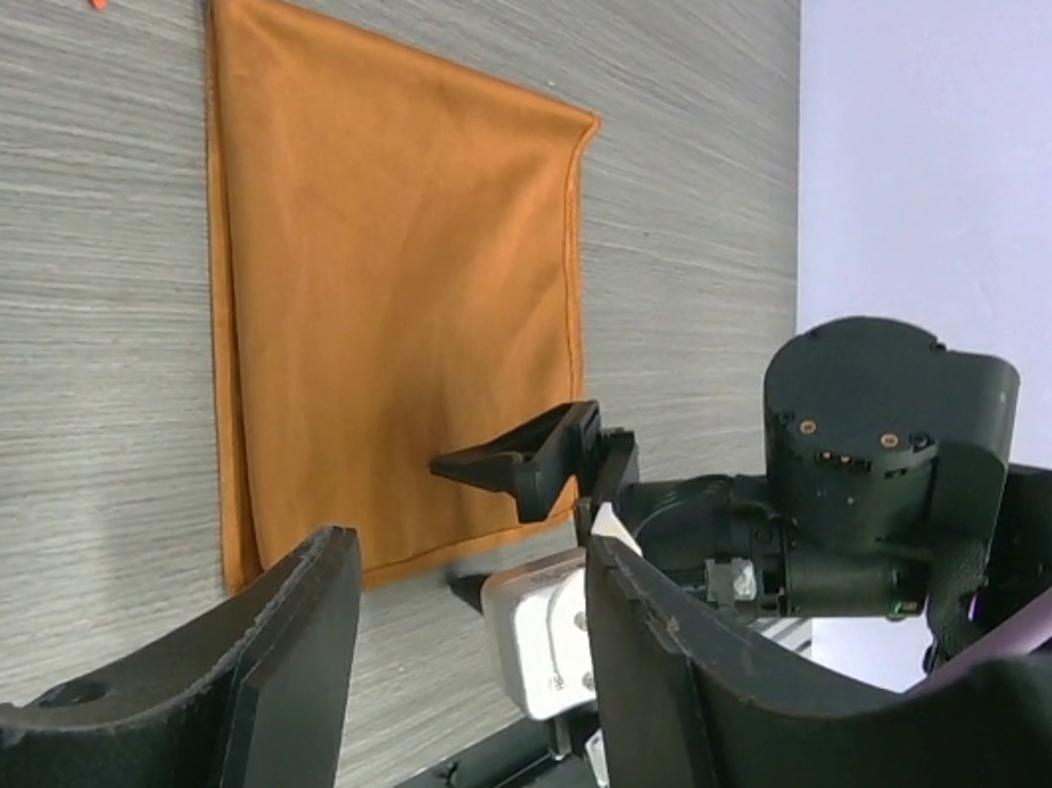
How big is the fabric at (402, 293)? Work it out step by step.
Real span ≈ 24.8 cm
Endpoints: (402, 46), (402, 576)
Span in the image = 576 − 46 = 530 px
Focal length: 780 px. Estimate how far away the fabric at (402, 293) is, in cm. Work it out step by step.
Depth = focal length × real span ÷ span in the image = 780 × 24.8 ÷ 530 = 36.5 cm
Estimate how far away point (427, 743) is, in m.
0.397
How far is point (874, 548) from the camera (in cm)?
26.0
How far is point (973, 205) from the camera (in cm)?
71.4
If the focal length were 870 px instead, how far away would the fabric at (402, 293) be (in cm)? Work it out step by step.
Depth = focal length × real span ÷ span in the image = 870 × 24.8 ÷ 530 = 40.7 cm
